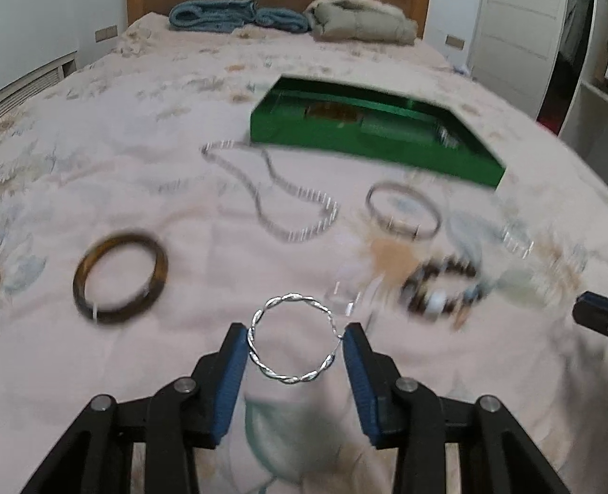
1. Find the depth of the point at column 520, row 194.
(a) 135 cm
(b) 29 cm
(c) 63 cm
(b)
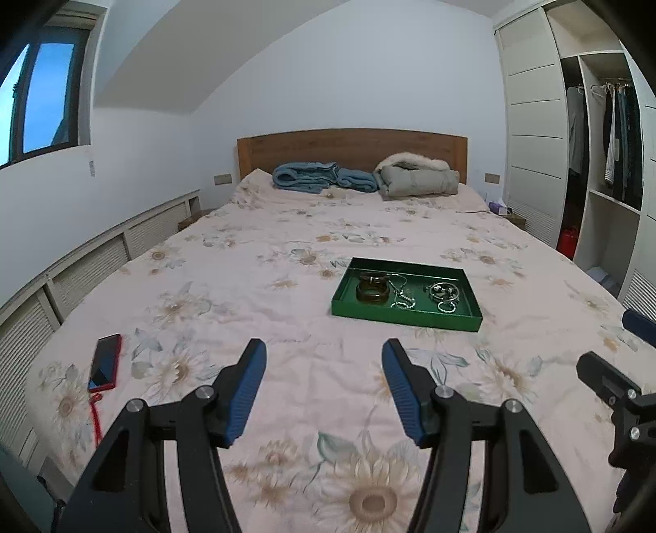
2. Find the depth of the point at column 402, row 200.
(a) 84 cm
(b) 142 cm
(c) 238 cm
(b)
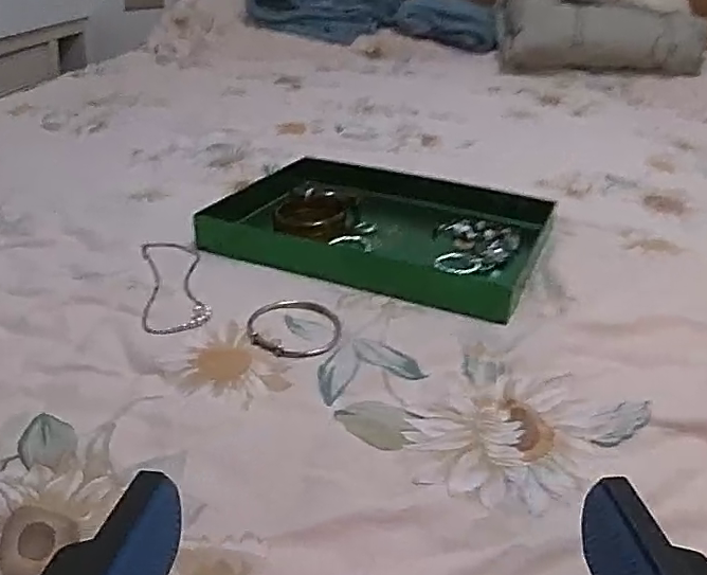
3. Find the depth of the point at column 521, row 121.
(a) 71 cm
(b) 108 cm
(b)
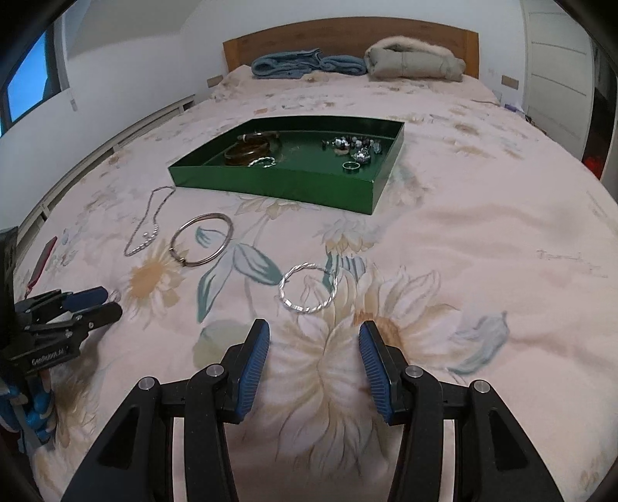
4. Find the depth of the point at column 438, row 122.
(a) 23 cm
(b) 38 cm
(b)
